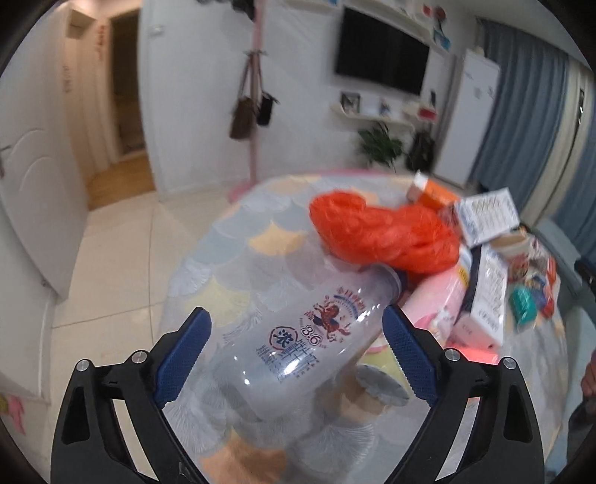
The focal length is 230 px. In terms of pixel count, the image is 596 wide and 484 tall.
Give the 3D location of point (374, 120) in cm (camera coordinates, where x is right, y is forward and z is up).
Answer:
(70.4, 179.7, 116.1)

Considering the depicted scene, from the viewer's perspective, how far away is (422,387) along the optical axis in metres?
0.064

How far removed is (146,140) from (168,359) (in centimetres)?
163.8

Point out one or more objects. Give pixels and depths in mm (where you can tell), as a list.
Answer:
- round table [238, 231]: 234 mm
- clear plastic bottle [298, 346]
- crumpled orange plastic bag [376, 231]: 154 mm

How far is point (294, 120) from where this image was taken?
1532mm

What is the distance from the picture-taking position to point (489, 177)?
201.4cm

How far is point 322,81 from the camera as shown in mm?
1384

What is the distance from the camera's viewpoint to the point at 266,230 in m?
0.238

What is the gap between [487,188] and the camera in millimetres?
2104

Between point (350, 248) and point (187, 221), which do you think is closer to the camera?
point (350, 248)

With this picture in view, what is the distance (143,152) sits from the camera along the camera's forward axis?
2.199 m

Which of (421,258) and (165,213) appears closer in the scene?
(421,258)

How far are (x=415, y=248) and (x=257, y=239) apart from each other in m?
0.148

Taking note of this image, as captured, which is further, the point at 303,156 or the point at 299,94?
the point at 303,156

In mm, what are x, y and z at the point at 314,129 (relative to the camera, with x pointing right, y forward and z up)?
(132, 1652, 935)

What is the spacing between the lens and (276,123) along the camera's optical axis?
1.498 meters

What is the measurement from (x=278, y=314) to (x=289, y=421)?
73 millimetres

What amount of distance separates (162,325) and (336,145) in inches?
77.94
